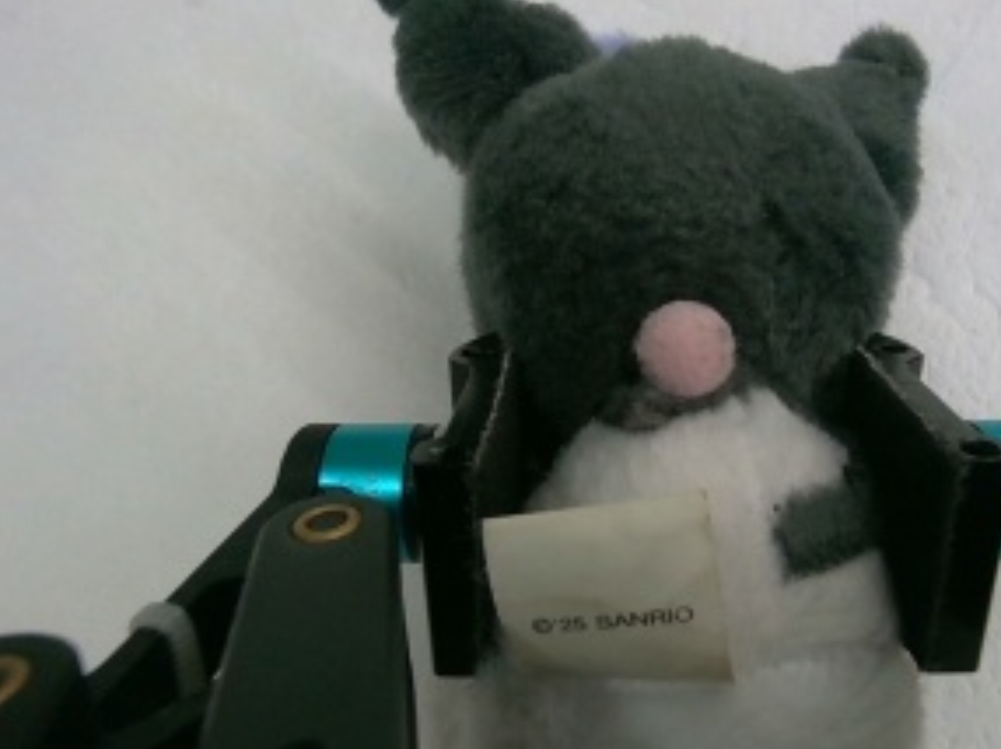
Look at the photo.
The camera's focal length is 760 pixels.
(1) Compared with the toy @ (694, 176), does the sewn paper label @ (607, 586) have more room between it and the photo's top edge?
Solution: yes
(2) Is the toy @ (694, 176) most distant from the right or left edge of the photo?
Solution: left
